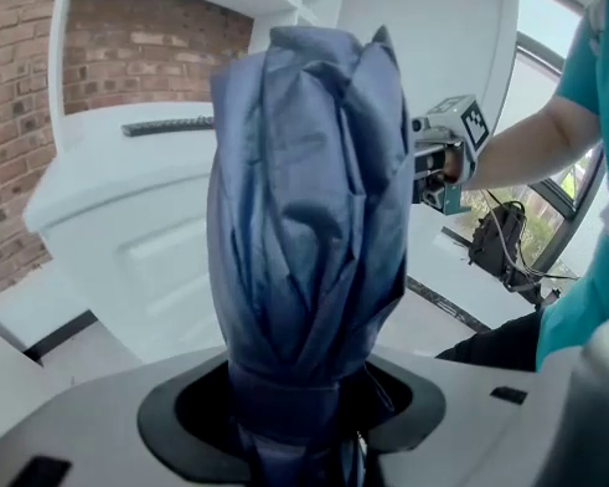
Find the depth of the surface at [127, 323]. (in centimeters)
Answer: 16.9 centimeters.
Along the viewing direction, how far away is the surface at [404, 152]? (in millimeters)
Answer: 66 millimeters.
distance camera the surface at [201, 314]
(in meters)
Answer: 0.297 meters.
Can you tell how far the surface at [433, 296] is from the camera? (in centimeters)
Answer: 108.5 centimeters.
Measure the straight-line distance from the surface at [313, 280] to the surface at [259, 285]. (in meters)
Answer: 0.021 meters.
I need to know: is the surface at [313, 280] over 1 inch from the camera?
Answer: Yes.
